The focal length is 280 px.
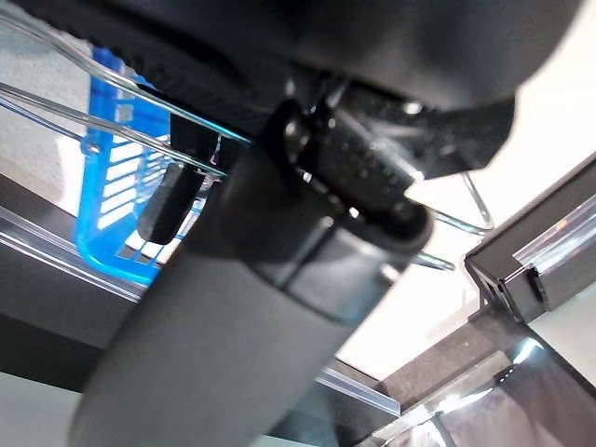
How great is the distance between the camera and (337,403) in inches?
36.59

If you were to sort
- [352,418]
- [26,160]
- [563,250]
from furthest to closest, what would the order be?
[352,418] → [563,250] → [26,160]

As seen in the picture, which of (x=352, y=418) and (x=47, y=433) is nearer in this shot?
(x=47, y=433)

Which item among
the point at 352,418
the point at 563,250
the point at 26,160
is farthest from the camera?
the point at 352,418

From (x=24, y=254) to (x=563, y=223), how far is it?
1.185 meters

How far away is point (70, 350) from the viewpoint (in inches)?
21.93

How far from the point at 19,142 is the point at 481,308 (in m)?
1.418

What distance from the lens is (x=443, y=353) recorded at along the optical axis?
1.127m

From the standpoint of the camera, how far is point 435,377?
1.103m

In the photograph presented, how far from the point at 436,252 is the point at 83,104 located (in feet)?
3.007

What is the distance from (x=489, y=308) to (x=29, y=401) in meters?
1.388

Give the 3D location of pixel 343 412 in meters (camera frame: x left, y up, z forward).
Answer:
(-0.151, -0.593, 0.968)

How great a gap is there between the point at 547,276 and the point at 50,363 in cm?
119.3

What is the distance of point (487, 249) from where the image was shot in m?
0.865

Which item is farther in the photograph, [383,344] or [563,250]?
[383,344]

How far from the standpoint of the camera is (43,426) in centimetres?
51.3

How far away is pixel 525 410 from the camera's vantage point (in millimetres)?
1030

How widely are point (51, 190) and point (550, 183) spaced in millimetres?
1242

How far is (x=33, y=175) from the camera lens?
501mm

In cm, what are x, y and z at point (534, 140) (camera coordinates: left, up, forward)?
(-60.9, 25.8, 72.2)

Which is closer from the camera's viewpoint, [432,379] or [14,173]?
[14,173]

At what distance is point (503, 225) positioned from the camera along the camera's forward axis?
0.869 metres

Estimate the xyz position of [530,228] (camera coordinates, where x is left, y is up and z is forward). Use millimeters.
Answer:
(-665, 31, 805)
